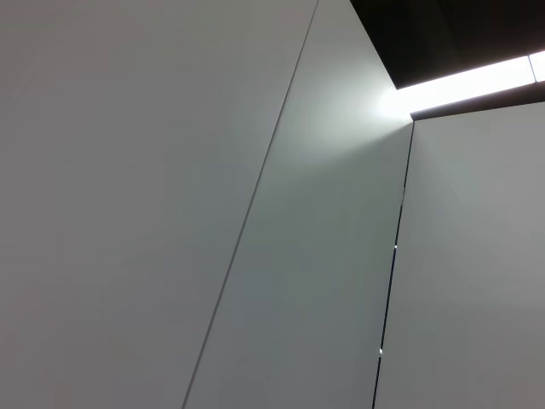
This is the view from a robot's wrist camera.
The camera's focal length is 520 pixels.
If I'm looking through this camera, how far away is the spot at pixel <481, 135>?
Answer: Roughly 1.068 metres
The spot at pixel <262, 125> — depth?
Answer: Roughly 0.640 metres
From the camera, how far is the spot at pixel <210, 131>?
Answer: Roughly 0.551 metres
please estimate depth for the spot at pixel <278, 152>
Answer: Roughly 0.668 metres
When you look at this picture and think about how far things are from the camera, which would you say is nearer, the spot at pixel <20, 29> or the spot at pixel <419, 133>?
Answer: The spot at pixel <20, 29>
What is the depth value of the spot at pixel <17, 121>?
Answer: Roughly 0.369 metres
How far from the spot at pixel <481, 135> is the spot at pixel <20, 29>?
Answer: Roughly 0.925 metres
